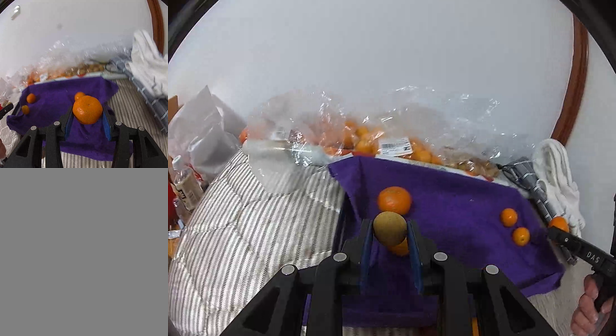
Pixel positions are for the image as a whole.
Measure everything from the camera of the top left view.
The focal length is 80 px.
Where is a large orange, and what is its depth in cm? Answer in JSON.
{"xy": [87, 109], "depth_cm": 9.7}
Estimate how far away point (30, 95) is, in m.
0.241
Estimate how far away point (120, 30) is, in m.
0.284
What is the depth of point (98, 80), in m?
0.231
